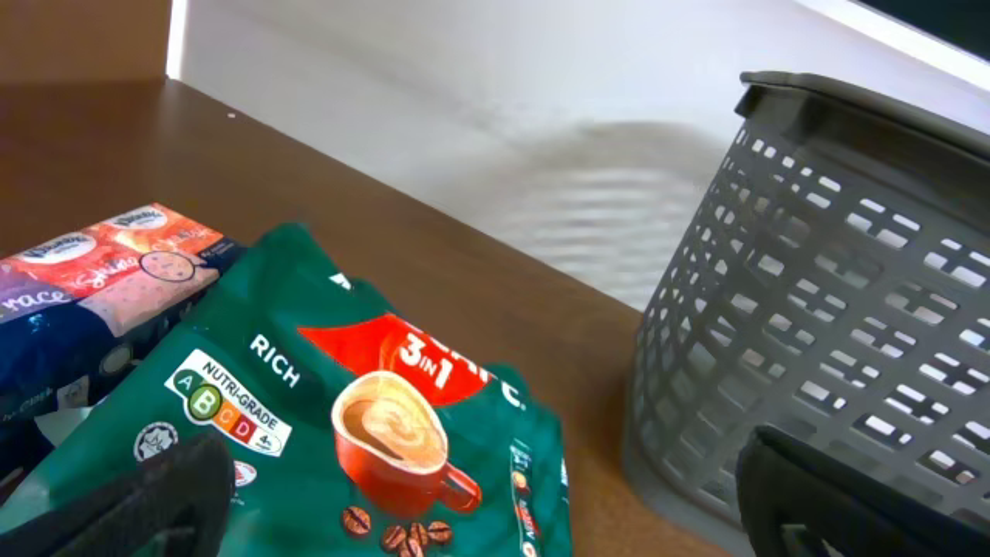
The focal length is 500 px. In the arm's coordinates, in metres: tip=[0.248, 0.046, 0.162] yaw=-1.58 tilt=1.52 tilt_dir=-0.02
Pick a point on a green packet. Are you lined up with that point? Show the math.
Green packet: pixel (387, 435)
Where the gripper would land, going straight down: below the image
Gap right in the image ≈ -0.008 m
Gap up in the image ≈ 0.086 m
Image right, in the arm's axes = (cos(yaw), sin(yaw)) = (cos(-1.58), sin(-1.58)) = (-0.009, -1.000)
Image up, in the arm's axes = (-sin(yaw), cos(yaw)) = (1.000, -0.009)
Move = gap right × image right + gap up × image up = -0.008 × (-0.009, -1.000) + 0.086 × (1.000, -0.009) = (0.086, 0.007) m
Target = tip + move = (0.248, 0.046) + (0.086, 0.007) = (0.334, 0.053) m
Distance to move = √(0.086² + 0.007²) = 0.086 m
Lined up (within 0.02 m)? 0.086 ≥ 0.02, so no
